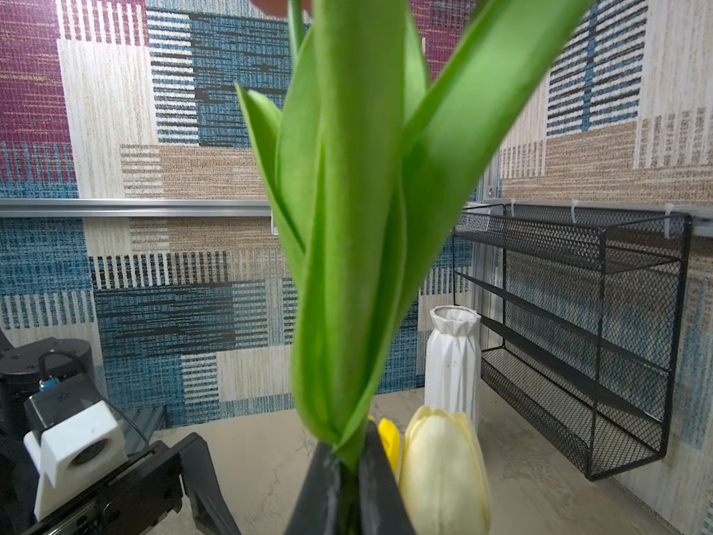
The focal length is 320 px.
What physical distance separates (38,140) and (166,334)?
38.8cm

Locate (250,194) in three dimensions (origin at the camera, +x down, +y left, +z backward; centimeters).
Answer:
(-13.8, 21.6, -64.7)

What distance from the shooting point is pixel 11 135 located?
1.737ft

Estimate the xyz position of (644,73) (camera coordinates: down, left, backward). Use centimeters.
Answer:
(-24.6, -38.8, -44.1)

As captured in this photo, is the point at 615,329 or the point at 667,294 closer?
the point at 667,294

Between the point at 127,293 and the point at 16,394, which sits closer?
the point at 16,394

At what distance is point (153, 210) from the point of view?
0.59 metres

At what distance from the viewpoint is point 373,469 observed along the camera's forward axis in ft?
0.24

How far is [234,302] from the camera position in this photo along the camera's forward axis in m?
0.68

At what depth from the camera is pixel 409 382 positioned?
82.5 centimetres

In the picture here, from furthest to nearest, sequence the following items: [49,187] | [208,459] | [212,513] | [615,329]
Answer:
[49,187] → [615,329] → [208,459] → [212,513]

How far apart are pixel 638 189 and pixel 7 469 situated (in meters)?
0.77

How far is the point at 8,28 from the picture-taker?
19.73 inches

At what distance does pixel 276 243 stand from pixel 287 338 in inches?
7.90

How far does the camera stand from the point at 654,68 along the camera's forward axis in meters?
0.43

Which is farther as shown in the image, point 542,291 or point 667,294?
point 542,291

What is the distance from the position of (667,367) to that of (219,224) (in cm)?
74.5

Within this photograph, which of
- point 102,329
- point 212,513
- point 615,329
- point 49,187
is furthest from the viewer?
point 102,329

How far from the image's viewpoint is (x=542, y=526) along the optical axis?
44.5 centimetres

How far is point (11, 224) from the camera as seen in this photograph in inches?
21.87

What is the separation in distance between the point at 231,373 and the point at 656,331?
745mm

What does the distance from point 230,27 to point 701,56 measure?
688mm

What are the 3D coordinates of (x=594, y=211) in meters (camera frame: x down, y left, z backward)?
(-0.079, -0.350, -0.486)
